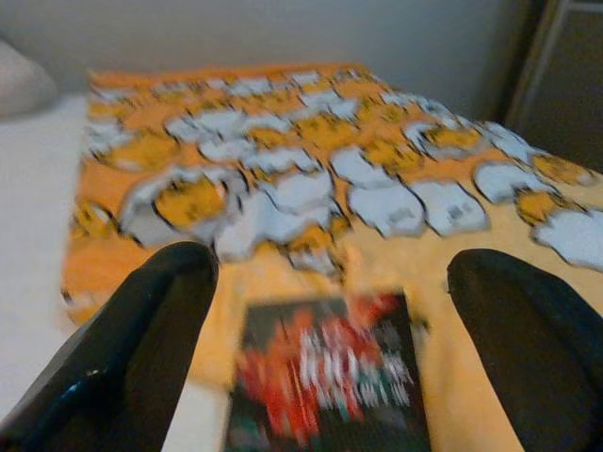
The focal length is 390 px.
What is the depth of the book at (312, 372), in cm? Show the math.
Real size: about 13.6 cm
Edge pixels: (236, 372), (417, 372)
Size in pixels = 417 - 236 = 181 px
Depth = focal length * real size / size in pixels = 390 * 13.6 / 181 = 29.3 cm
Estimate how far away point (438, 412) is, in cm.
24.1
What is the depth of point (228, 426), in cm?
27.1
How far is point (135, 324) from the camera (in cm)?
6.3
